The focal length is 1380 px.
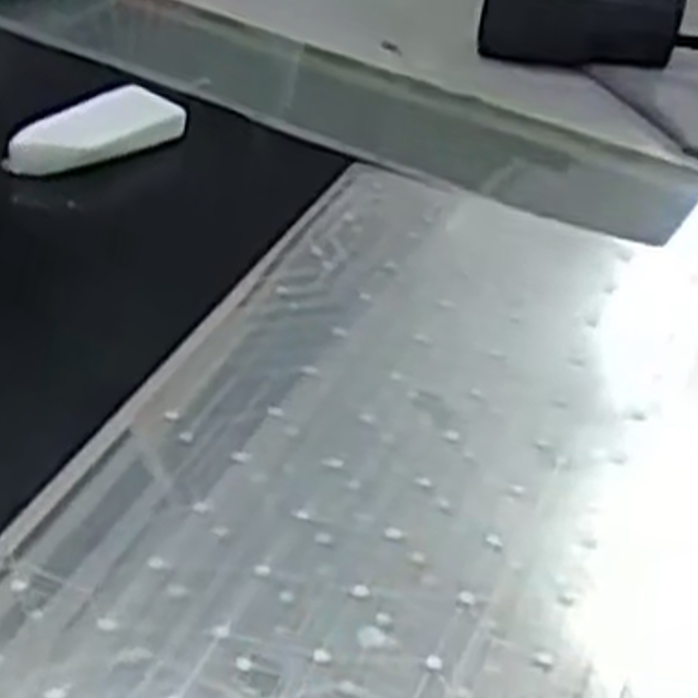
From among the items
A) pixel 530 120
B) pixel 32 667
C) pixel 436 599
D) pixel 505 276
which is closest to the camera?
pixel 32 667

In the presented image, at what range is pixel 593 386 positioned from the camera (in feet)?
1.136

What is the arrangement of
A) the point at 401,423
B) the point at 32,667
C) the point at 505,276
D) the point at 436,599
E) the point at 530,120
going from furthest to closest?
the point at 530,120 → the point at 505,276 → the point at 401,423 → the point at 436,599 → the point at 32,667

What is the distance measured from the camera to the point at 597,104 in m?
0.493

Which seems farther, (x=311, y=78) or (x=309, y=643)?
(x=311, y=78)

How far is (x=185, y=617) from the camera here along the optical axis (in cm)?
26.7

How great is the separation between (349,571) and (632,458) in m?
0.079

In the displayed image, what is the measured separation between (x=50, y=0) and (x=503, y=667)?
13.67 inches

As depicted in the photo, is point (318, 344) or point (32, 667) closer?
point (32, 667)

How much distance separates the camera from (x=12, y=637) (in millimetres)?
256

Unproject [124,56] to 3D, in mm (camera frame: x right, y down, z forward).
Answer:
(-79, -103, 473)

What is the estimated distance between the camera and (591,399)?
1.124ft

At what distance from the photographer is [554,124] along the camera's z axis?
1.562ft

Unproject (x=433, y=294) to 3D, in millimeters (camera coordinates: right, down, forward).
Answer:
(22, -15, 371)

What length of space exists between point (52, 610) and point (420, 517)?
0.081 meters

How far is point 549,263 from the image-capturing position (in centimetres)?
39.2

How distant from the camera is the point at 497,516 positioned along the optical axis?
0.999 ft

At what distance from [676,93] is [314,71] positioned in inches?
5.11

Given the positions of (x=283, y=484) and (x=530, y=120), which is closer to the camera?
(x=283, y=484)

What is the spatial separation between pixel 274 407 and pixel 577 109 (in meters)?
0.216

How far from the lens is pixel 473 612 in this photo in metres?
0.279

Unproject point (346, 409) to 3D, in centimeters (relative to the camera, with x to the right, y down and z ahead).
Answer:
(-0.1, 1.4, 32.7)

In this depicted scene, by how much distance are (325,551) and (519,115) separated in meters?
0.235
